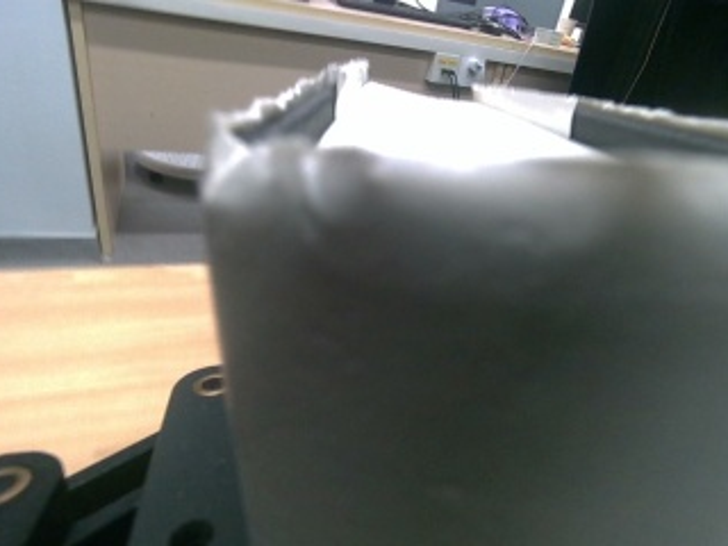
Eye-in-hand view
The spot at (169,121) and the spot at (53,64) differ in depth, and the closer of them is the spot at (53,64).
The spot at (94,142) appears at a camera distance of 126.8 centimetres.
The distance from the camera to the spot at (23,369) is 29.1 centimetres.
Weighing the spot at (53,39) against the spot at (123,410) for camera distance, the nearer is the spot at (123,410).
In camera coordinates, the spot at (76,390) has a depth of 28.6 centimetres.
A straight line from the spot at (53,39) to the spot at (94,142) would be 24.6 centimetres long.
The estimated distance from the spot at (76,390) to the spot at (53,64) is 113.2 centimetres.
